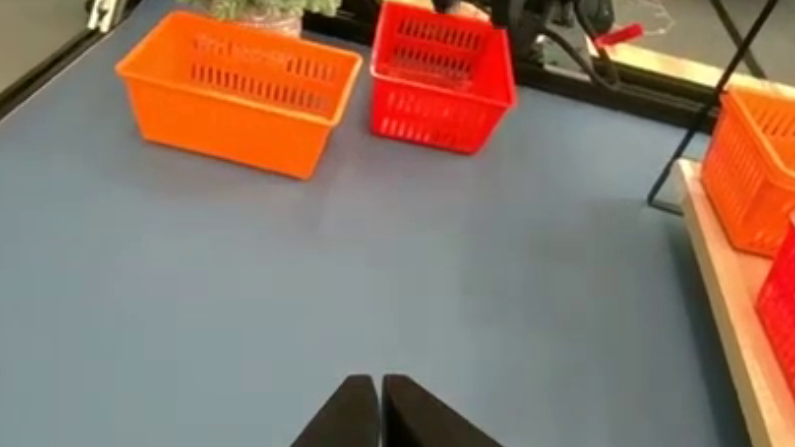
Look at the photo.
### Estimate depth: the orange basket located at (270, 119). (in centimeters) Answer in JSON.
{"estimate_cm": 41.6}

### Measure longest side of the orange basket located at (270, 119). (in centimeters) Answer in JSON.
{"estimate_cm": 16.3}

